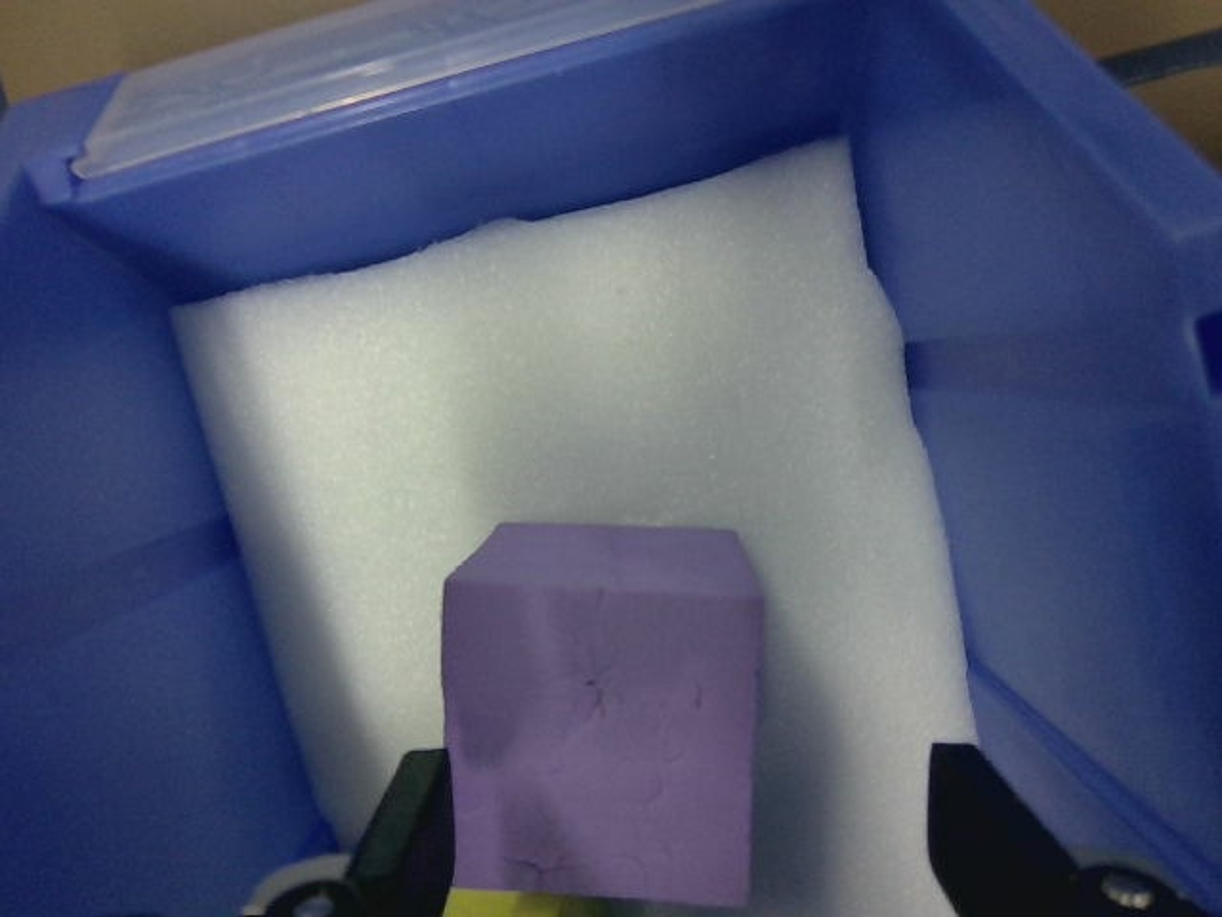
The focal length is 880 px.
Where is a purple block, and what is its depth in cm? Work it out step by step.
Location: (600, 644)
Opposite edges: (445, 704), (754, 719)
Size in pixels = sqrt((754 - 445)^2 + (719 - 704)^2) = 309 px
Actual size ≈ 5.7 cm
Distance from the camera = focal length * actual size / size in pixels = 880 * 5.7 / 309 = 16.2 cm
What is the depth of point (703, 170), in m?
0.209
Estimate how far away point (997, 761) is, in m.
0.213
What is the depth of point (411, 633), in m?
0.226
